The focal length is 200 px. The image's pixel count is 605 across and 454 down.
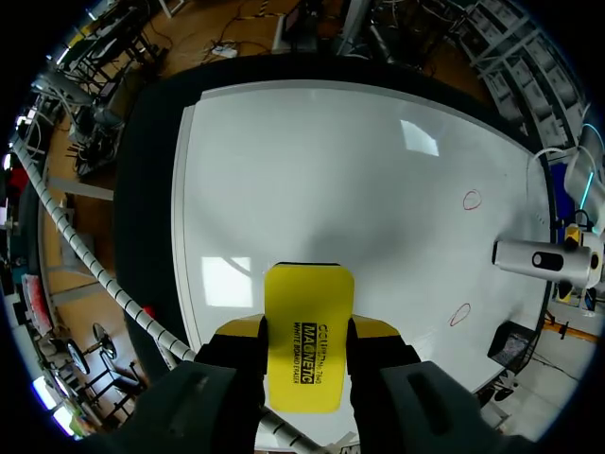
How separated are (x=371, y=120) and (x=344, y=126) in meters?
0.04

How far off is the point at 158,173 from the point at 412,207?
0.31 m

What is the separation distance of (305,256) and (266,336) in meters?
0.11

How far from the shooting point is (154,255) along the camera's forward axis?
0.19 m

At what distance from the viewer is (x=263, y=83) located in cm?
19.4

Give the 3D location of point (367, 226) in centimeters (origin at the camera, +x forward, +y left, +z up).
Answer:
(19.9, -6.1, 0.5)

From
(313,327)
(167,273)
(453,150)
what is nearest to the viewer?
(313,327)

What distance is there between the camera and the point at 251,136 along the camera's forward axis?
19.2 cm

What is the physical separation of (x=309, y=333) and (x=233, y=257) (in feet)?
0.41

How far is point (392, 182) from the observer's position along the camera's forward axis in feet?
0.66

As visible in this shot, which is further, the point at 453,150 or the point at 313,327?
the point at 453,150

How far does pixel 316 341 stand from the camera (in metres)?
0.10

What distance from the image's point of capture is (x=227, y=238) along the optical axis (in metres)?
0.19

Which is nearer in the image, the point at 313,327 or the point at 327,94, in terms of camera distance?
the point at 313,327

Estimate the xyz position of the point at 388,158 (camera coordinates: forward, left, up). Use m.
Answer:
(0.202, -0.091, 0.083)

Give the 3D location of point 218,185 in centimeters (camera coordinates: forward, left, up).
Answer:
(19.0, 9.3, 4.8)

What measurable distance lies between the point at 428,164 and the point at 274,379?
266 millimetres

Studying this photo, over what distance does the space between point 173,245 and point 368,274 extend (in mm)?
216

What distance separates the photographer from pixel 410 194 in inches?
7.99

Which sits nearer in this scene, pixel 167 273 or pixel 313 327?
pixel 313 327

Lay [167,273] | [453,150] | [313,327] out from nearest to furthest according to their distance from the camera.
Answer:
[313,327], [167,273], [453,150]

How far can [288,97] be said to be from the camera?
0.20 metres

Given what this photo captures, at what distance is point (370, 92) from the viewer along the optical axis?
20.2 cm
